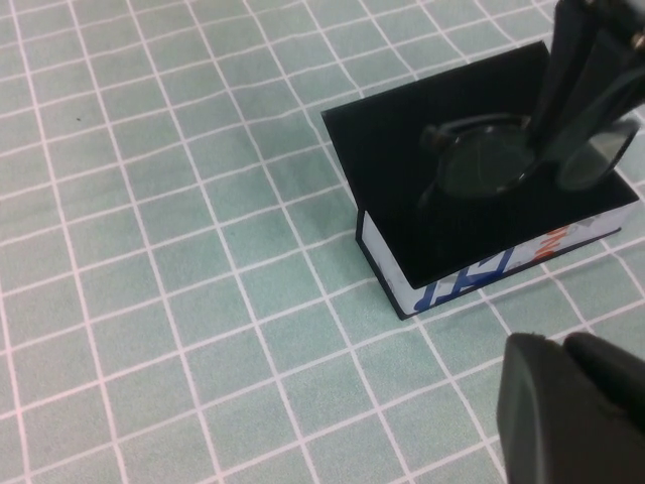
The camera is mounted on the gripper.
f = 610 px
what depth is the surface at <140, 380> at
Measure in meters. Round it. 0.36 meters.
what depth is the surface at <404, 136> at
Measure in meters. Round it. 0.39 meters.
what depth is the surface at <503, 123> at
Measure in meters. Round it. 0.33 meters.
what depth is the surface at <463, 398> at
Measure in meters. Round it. 0.35 meters.
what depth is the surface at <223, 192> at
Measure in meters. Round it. 0.43 meters.
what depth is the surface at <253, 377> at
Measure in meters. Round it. 0.36 meters.
